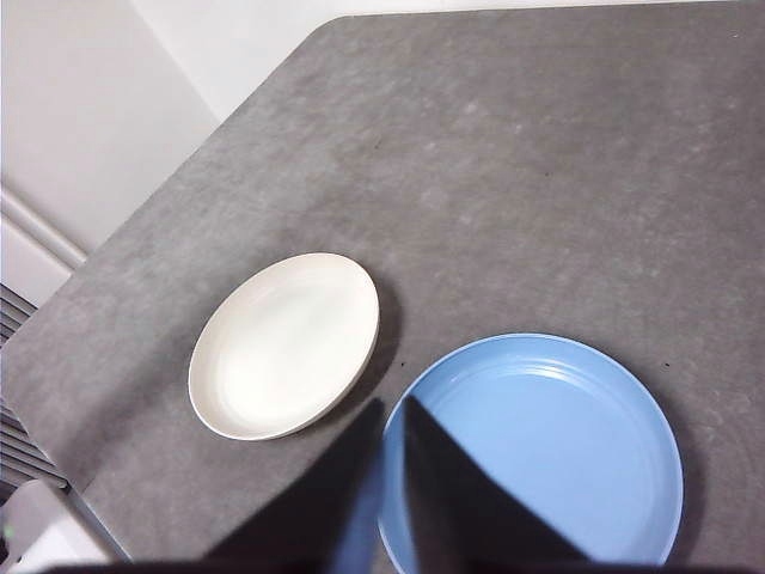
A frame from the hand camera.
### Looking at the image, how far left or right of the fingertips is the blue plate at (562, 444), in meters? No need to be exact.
My estimate is 0.12 m to the right.

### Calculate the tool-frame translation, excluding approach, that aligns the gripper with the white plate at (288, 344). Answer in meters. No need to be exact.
It's 0.10 m to the left and 0.17 m down in the gripper's frame.

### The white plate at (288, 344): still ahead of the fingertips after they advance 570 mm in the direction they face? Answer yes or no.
No.

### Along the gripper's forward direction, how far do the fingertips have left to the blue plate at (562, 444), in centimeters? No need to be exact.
Approximately 20 cm.

